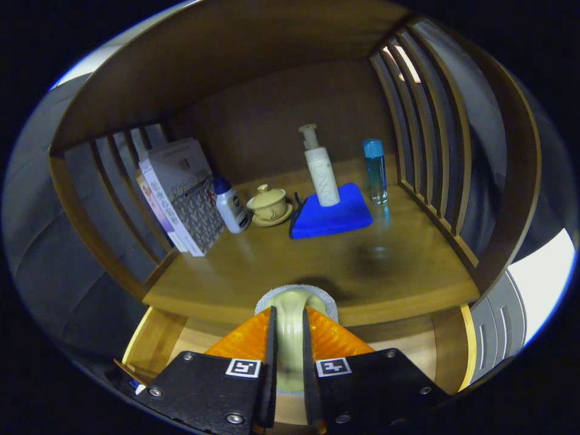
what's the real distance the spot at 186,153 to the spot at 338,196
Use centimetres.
Straight line: 33.3 cm.
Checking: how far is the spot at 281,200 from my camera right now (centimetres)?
The camera is 38.2 cm from the spot at 281,200.
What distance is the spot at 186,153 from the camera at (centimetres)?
Maybe 35.8 cm.
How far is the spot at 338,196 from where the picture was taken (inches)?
The camera is 15.2 in from the spot at 338,196.
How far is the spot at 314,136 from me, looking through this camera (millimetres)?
Roughly 345 mm from the viewpoint.
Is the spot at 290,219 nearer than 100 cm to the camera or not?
Yep.
